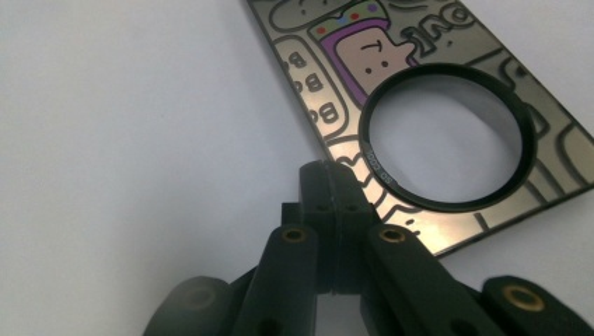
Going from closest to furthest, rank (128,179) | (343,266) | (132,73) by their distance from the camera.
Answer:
(343,266)
(128,179)
(132,73)

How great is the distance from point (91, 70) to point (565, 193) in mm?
205

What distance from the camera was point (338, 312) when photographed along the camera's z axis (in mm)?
91

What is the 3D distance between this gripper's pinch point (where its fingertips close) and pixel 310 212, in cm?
3.8

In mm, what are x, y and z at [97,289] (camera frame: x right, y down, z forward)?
(-75, 46, 114)

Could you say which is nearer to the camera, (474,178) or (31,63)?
(474,178)

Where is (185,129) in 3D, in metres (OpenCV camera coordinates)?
(-0.049, -0.017, 0.135)

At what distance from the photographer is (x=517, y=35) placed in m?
0.12

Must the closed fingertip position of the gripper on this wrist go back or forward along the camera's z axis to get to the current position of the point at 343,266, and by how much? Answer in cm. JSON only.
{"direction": "back", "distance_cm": 3.7}

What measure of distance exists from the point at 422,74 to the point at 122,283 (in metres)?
0.13

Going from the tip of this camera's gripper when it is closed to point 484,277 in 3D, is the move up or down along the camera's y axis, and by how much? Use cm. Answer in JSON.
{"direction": "down", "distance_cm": 2.7}

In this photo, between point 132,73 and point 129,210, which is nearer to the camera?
point 129,210

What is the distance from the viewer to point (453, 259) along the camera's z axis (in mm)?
84

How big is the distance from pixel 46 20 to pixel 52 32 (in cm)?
1.4

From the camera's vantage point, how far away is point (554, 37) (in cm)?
12.1

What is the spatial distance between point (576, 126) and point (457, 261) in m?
0.05

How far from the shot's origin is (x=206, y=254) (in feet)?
0.37

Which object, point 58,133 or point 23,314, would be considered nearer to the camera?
point 23,314

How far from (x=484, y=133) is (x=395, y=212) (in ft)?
0.18

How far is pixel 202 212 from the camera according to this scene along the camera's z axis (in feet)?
0.39

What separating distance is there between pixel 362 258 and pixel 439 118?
7.1 cm

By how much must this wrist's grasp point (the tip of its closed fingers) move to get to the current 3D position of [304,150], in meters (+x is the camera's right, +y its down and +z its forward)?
(-0.006, -0.013, 0.009)

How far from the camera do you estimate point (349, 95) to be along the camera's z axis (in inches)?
3.97

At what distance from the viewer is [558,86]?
11.3 centimetres

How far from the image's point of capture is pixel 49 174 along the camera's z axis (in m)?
0.14

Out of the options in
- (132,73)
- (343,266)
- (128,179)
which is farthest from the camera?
(132,73)

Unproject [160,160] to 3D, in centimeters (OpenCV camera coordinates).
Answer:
(-5.9, -0.3, 13.1)
